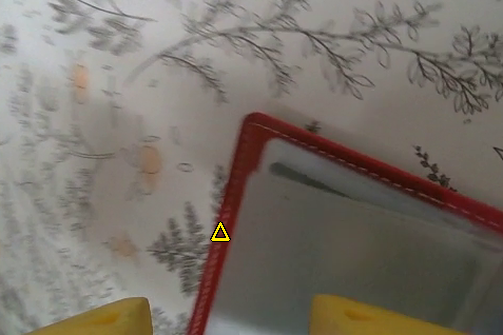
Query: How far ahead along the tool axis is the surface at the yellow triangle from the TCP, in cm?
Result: ~4.8cm
